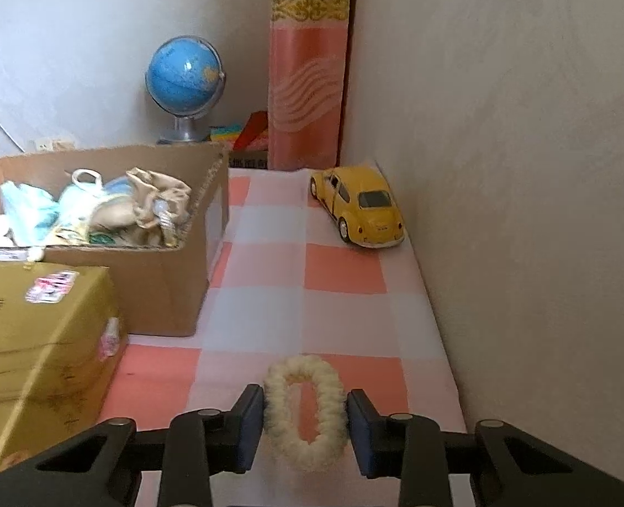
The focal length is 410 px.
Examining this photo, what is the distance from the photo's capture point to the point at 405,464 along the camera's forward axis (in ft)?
0.228

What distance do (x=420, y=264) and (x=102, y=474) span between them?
0.266 metres

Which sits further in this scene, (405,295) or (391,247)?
(391,247)

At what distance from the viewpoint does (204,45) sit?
0.927m

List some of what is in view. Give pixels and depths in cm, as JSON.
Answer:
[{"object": "fluffy cream scrunchie", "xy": [304, 412], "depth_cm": 17.8}, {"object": "globe", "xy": [185, 78], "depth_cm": 91.0}, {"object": "yellow toy car", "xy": [359, 207], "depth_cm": 30.6}]

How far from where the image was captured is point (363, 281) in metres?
0.278

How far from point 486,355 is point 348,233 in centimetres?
15.1

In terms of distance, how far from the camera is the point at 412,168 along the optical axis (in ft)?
1.094

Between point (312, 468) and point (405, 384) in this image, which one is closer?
point (312, 468)

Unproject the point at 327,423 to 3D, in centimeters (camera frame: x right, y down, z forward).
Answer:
(0.5, 5.5, 12.7)

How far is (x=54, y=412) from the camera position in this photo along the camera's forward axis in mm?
132

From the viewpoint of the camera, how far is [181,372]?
203 millimetres

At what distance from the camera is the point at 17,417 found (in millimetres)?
109

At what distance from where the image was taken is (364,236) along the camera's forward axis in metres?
0.303

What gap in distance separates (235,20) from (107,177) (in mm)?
929

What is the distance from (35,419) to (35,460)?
0.080 m

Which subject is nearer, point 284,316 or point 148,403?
point 148,403

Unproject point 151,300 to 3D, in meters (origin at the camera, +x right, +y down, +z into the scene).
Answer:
(-0.084, 0.023, 0.204)
